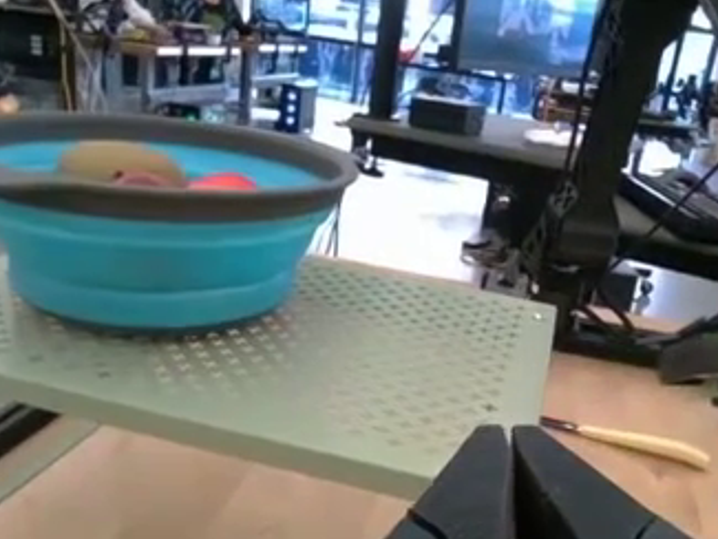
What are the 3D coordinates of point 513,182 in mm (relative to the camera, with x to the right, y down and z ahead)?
(260, -145, 1186)

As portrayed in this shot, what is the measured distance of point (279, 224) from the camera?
33.0cm

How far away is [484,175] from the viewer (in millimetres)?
1220

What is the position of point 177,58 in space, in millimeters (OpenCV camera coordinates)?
(-1165, -1373, 4960)

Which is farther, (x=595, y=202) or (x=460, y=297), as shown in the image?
(x=595, y=202)

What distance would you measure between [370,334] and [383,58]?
107.6cm

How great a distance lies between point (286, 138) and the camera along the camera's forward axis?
1.509 ft

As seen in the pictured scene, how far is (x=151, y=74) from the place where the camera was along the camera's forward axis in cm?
483.3

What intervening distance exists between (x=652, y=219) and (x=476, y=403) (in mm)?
943

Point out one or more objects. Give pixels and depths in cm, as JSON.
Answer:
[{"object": "pale-handled knife", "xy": [621, 440], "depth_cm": 57.9}]

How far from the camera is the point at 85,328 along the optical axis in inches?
13.83

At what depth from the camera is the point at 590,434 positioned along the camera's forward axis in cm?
59.1

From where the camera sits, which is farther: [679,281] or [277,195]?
[679,281]

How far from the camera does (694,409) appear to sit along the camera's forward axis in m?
0.664

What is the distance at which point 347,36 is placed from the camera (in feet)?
15.849

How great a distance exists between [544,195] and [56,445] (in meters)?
0.856

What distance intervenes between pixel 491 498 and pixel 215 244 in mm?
256

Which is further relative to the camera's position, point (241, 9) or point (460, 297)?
point (241, 9)
